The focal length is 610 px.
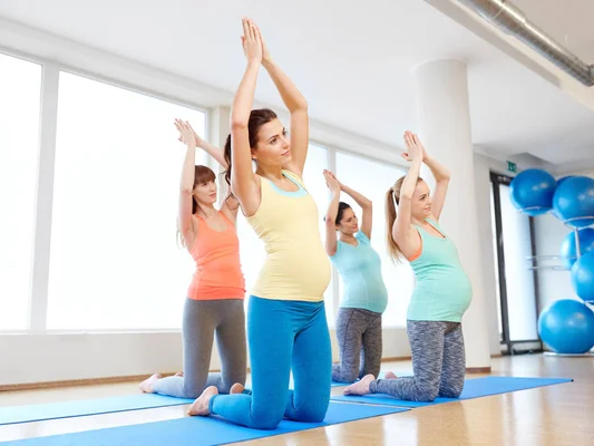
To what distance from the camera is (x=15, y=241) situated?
4292mm

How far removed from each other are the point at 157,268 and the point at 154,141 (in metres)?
1.09

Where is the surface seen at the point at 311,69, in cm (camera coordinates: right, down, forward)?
(12, -128, 509)

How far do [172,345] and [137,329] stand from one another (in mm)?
298

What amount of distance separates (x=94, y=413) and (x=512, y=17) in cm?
338

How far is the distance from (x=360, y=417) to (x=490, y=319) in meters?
5.58

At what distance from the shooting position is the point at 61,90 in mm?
4683

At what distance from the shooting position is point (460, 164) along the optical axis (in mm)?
4837

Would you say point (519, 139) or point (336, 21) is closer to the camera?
point (336, 21)

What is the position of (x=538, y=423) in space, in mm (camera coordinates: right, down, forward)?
(857, 709, 2145)

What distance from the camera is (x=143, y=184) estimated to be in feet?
16.6

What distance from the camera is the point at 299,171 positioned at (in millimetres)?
2366

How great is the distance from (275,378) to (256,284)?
1.06ft

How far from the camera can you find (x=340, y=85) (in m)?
5.42

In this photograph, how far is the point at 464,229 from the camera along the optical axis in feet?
15.7

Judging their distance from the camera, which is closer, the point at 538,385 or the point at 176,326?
the point at 538,385

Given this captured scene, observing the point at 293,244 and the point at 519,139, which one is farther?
the point at 519,139

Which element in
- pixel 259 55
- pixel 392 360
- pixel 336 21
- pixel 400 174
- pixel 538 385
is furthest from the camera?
pixel 400 174

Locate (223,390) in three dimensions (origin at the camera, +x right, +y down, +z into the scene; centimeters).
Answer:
(-36, 83, 304)

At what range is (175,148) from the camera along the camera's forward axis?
5.41m

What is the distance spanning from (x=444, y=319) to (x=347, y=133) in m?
4.09

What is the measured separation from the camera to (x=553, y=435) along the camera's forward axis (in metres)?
1.90

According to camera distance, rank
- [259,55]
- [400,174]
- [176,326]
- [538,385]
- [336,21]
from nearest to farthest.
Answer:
[259,55] → [538,385] → [336,21] → [176,326] → [400,174]
